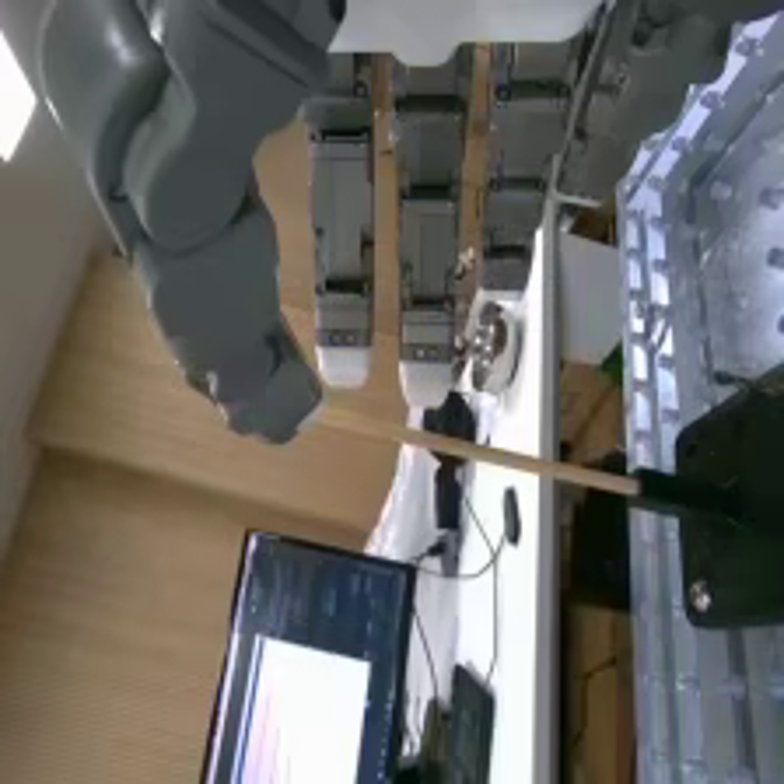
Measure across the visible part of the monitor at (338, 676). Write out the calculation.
Physical size ≈ 31.1 cm
Edge pixels: (228, 657), (400, 688)
Size in the image = √((400 - 228)² + (688 - 657)²) = 175 px
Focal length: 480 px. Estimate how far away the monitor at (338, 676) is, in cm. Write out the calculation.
Distance from the camera = focal length × physical size / size in the image = 480 × 31.1 / 175 = 85.3 cm
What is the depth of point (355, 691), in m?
0.830
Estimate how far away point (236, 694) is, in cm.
84.1
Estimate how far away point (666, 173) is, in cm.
29.9
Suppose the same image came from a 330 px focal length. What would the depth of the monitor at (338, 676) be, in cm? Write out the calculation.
Distance from the camera = focal length × physical size / size in the image = 330 × 31.1 / 175 = 58.6 cm
